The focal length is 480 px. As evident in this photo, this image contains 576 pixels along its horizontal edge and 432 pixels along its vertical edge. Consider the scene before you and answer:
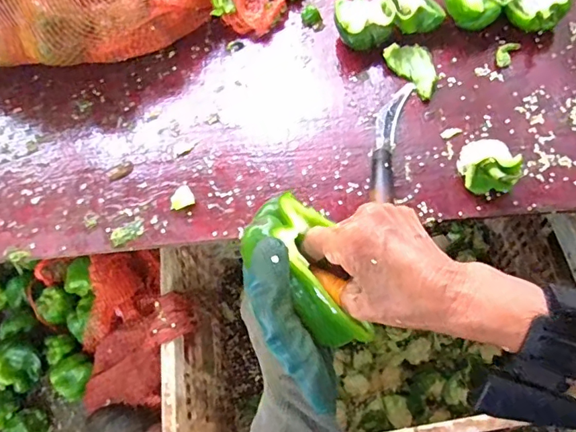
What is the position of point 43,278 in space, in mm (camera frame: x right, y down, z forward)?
(-427, 109, 842)

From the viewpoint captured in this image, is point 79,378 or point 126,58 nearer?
point 126,58

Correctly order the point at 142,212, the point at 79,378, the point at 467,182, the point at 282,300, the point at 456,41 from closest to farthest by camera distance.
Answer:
the point at 282,300
the point at 467,182
the point at 142,212
the point at 456,41
the point at 79,378

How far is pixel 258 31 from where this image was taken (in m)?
0.66

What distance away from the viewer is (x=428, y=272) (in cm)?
30.4

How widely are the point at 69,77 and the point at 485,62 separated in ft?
1.82

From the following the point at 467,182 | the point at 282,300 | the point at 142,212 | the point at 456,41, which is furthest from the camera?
the point at 456,41

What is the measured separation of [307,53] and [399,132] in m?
0.17

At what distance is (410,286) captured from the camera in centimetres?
30.0

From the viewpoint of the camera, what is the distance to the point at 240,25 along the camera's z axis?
2.171ft

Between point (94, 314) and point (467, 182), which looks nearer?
point (467, 182)

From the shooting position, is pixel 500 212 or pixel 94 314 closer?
pixel 500 212

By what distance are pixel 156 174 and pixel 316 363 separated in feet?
1.17

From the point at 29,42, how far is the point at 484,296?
596 millimetres

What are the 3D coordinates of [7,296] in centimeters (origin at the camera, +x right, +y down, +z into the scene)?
(-49.3, 14.1, 84.7)

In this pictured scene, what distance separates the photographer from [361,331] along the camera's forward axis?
33.1 centimetres

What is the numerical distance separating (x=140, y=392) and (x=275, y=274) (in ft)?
1.82

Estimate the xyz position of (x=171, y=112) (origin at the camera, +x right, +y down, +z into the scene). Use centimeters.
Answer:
(-15.0, -13.4, 61.9)

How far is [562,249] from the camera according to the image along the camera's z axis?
0.58 meters

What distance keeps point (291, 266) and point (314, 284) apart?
0.066ft

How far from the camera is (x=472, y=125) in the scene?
0.56 meters

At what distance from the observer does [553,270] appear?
0.62 metres

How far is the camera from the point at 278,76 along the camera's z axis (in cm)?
62.8
